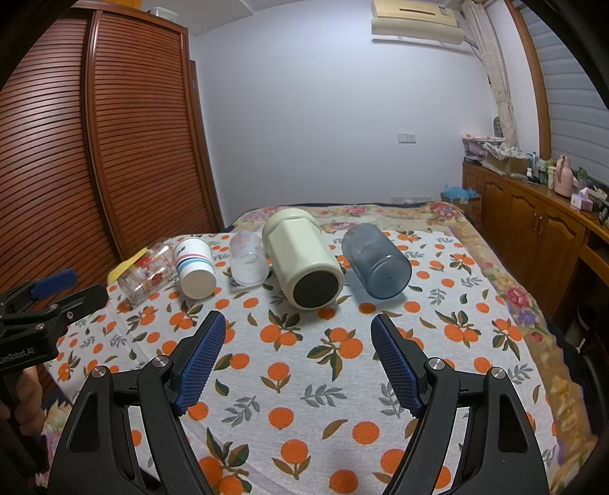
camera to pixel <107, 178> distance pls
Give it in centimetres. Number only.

65.1

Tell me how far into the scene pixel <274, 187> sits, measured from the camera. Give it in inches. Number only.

90.9

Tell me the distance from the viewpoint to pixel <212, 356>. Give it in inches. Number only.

3.7

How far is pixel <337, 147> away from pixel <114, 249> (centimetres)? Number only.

192.5

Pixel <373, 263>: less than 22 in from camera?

Yes.

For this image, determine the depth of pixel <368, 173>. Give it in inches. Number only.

80.5

